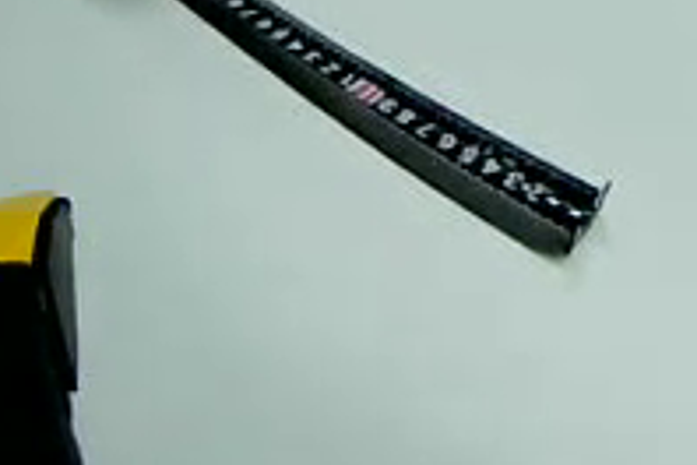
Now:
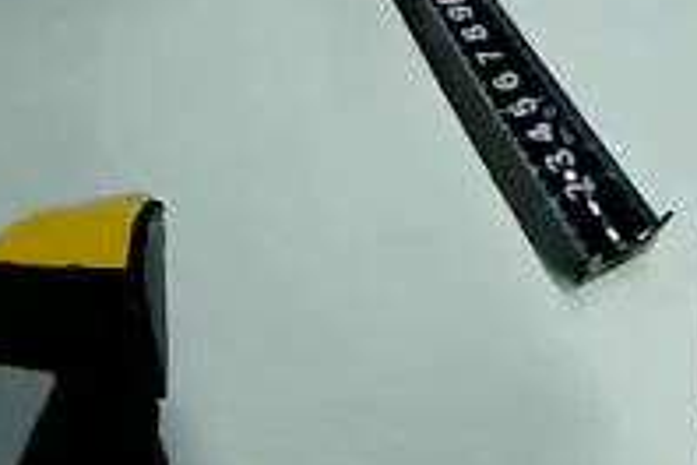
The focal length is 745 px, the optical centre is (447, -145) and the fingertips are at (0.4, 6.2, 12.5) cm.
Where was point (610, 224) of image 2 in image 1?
[570, 206]
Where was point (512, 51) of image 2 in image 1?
[439, 118]
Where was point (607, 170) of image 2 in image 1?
[549, 173]
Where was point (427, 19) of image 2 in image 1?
[367, 121]
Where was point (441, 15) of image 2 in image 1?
[378, 114]
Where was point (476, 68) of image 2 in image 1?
[424, 141]
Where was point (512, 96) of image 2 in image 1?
[457, 151]
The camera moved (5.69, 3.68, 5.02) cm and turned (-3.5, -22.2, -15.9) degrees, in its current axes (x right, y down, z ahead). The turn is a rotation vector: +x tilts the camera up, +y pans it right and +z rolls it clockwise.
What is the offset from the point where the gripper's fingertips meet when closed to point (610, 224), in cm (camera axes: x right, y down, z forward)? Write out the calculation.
In image 1: (570, 206)
Lens distortion: too large to triangulate
Depth ≈ 17.0 cm
Right of the camera ≈ 4.2 cm
Down from the camera ≈ 9.4 cm
Offset = (right, down, depth) − fingertips = (4.2, 9.4, 17.0) − (0.4, 6.2, 12.5) = (3.8, 3.2, 4.5) cm
Between the fingers? no
